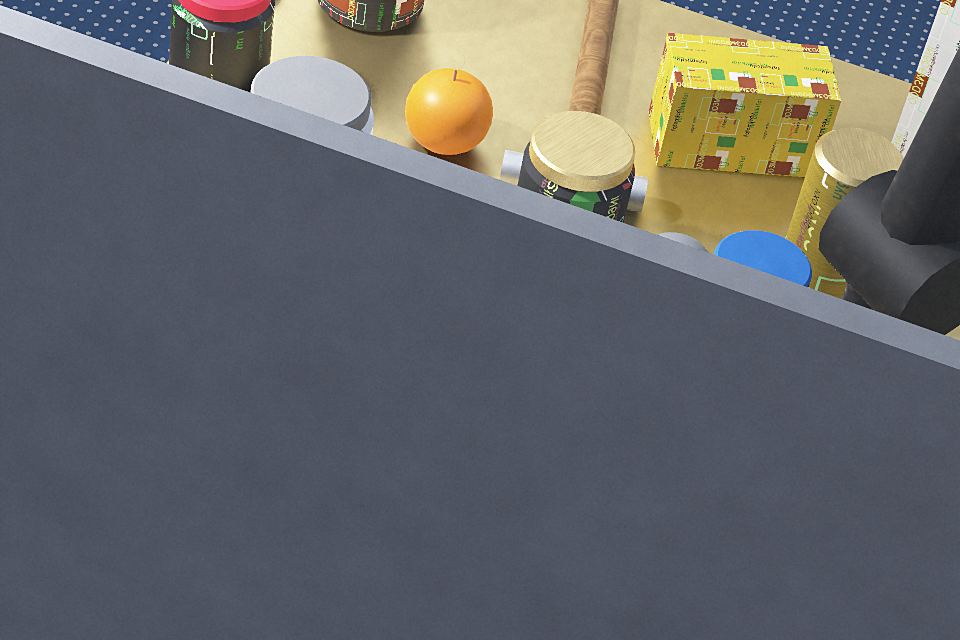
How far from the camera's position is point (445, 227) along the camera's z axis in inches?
42.09

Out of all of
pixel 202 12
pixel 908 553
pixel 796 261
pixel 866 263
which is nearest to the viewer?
pixel 908 553

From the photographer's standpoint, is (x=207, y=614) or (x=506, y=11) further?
(x=506, y=11)

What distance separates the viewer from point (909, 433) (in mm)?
1047

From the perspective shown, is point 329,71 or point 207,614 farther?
point 329,71

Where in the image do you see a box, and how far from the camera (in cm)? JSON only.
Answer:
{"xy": [741, 104], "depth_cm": 161.0}

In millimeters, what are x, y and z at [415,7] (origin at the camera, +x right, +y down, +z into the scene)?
(-53, -254, 1723)

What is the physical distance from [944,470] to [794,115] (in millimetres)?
611

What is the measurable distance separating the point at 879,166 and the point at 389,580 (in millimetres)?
482

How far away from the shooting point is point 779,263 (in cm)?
141.4

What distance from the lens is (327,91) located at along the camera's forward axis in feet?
4.733

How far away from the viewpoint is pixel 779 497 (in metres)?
1.108

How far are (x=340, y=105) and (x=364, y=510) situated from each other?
325 millimetres

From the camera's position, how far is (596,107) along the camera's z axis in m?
1.657

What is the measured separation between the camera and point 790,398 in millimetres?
1060

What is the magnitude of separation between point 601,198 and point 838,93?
23.9 centimetres

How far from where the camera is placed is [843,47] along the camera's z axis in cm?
329.5

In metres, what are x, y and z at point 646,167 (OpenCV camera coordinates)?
(0.130, -0.119, 1.649)
